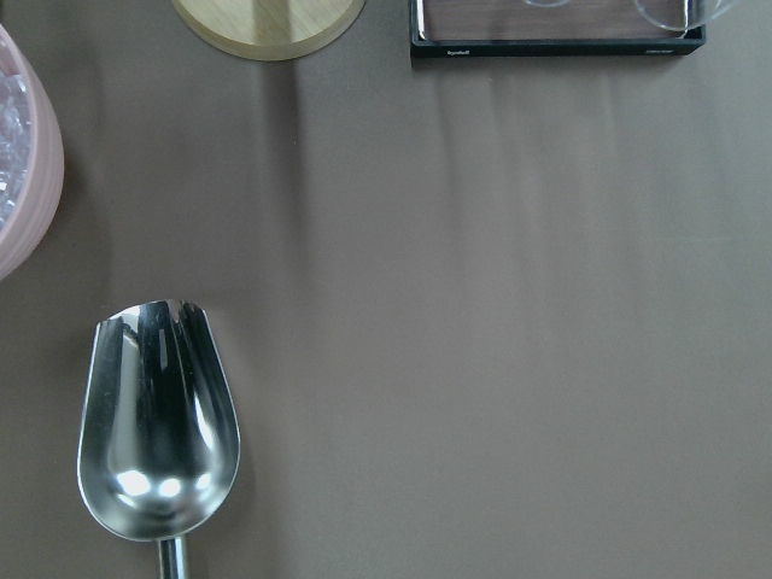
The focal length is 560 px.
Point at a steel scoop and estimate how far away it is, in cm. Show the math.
Location: (159, 428)
Opposite edges: (147, 540), (177, 301)
Apparent span = √((177 − 147)² + (540 − 301)²) = 241 px
True span ≈ 14.6 cm
Depth = focal length × true span / apparent span = 560 × 14.6 / 241 = 33.9 cm
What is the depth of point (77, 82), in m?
0.387
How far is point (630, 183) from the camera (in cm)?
40.5
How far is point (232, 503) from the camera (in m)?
0.373
